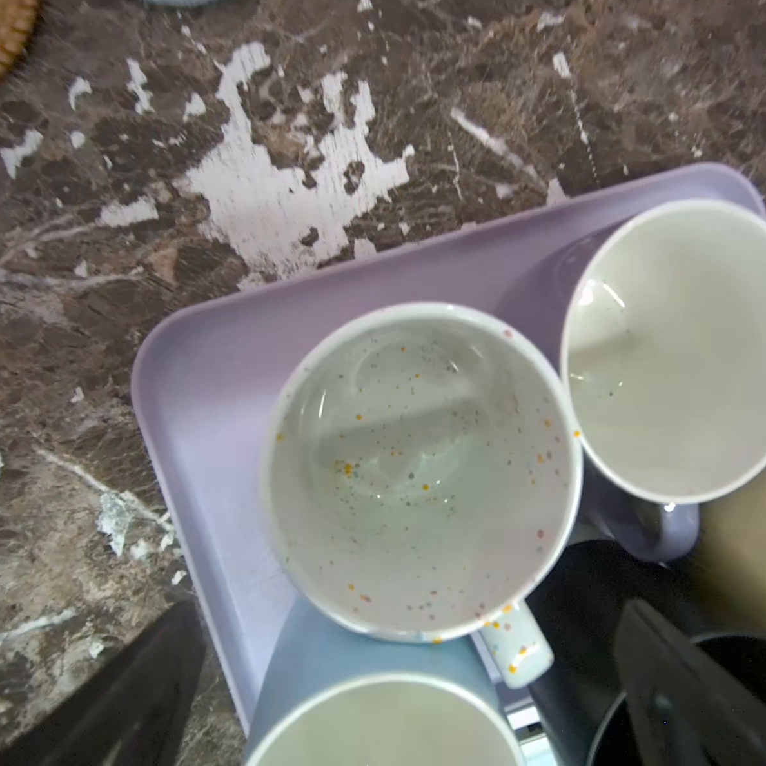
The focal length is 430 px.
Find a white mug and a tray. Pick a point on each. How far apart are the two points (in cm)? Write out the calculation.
White mug: pixel (423, 450), depth ≈ 19.9 cm
Tray: pixel (217, 358), depth ≈ 19.7 cm
Difference in the image plane ≈ 10.2 cm
Depth difference = 19.9 - 19.7 = 0.2 cm
Straight-line distance = sqrt(difference in the image plane^2 + depth difference^2) = sqrt(10.2^2 + 0.2^2) = 10.2 cm
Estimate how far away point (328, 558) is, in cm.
13.3
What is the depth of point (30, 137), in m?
0.184
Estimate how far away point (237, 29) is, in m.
0.190
